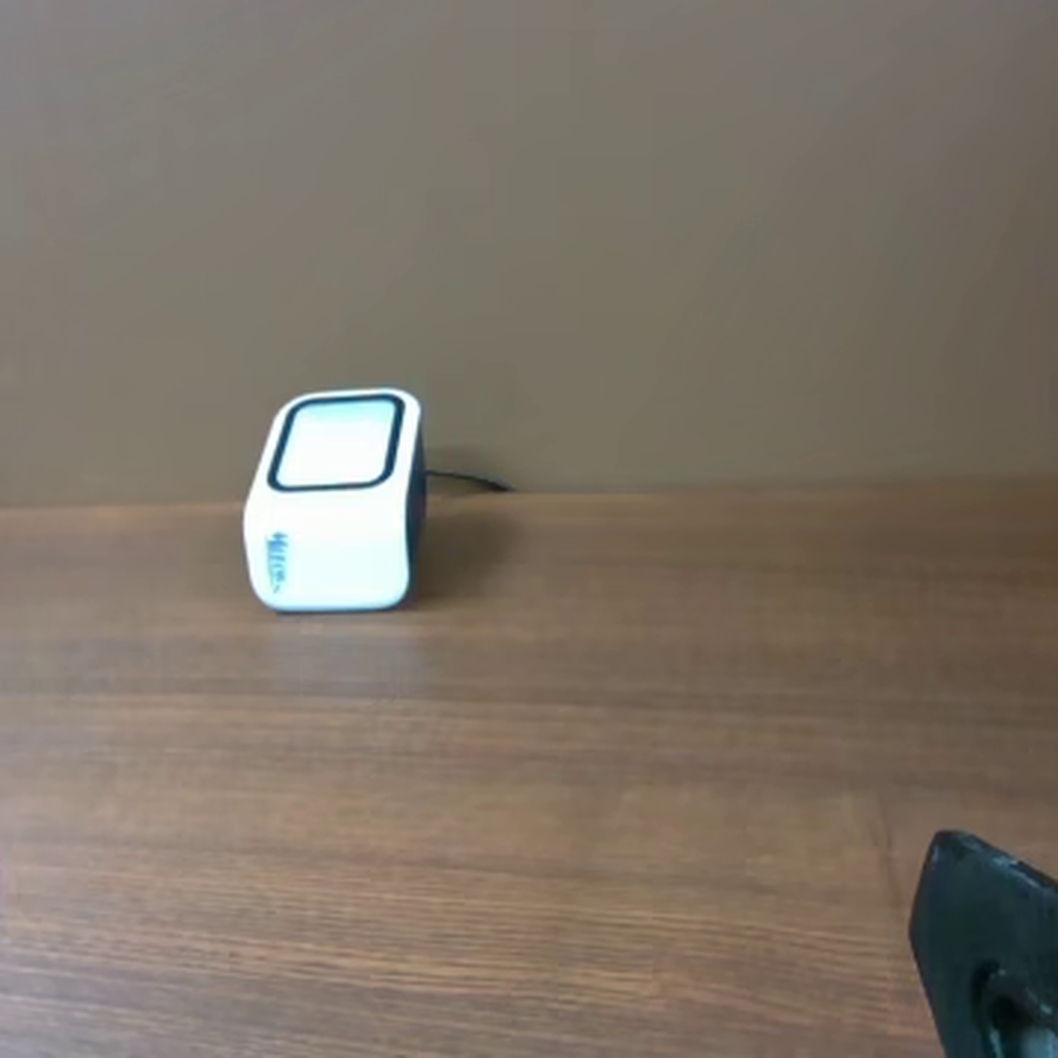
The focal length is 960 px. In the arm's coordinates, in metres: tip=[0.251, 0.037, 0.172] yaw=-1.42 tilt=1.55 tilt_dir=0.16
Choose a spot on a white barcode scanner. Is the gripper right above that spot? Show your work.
White barcode scanner: at (336, 495)
Where the gripper would land: below the picture
Error right in the picture ≈ -0.081 m
Error up in the picture ≈ 0.397 m
Picture right, in the arm's axes = (cos(yaw), sin(yaw)) = (cos(-1.42), sin(-1.42)) = (0.150, -0.989)
Picture up, in the arm's axes = (-sin(yaw), cos(yaw)) = (0.989, 0.150)
Move = error right · picture right + error up · picture up = -0.081 · (0.150, -0.989) + 0.397 · (0.989, 0.150) = (0.380, 0.140) m
New position = tip + move = (0.251, 0.037) + (0.380, 0.140) = (0.631, 0.177) m
Distance to move = √(0.380² + 0.140²) = 0.405 m
Lined up (within 0.02 m)? 0.405 ≥ 0.02, so no
